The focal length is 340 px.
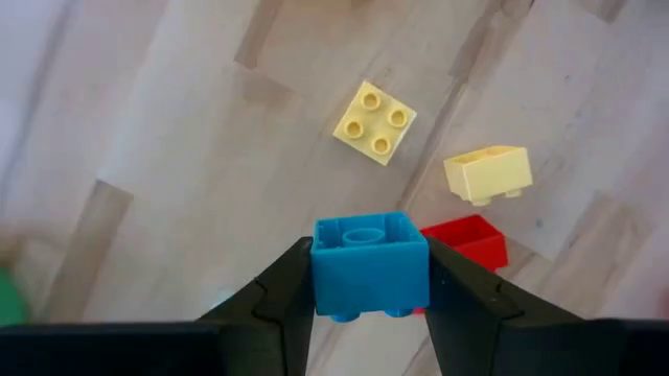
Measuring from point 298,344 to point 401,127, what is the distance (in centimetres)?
12.6

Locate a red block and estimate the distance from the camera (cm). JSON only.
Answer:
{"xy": [473, 239], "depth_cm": 17.8}

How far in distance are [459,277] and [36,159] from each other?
237 millimetres

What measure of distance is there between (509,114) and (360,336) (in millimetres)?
159

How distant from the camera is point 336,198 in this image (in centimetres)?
19.7

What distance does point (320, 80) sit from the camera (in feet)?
0.616

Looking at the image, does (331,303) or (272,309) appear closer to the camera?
(272,309)

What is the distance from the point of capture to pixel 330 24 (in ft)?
0.601

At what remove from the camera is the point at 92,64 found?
0.186m

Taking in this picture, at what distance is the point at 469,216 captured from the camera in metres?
0.196

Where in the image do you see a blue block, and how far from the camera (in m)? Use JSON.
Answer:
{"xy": [368, 260], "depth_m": 0.088}

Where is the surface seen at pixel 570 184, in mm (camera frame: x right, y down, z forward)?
(136, -4, 196)

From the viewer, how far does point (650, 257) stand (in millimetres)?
203

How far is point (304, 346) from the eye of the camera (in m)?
0.080

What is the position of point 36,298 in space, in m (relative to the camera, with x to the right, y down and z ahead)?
(-0.186, 0.066, 0.207)

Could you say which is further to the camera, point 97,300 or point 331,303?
point 97,300

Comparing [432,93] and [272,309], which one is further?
[432,93]

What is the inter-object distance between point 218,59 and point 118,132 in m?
0.072

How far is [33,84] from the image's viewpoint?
188 mm
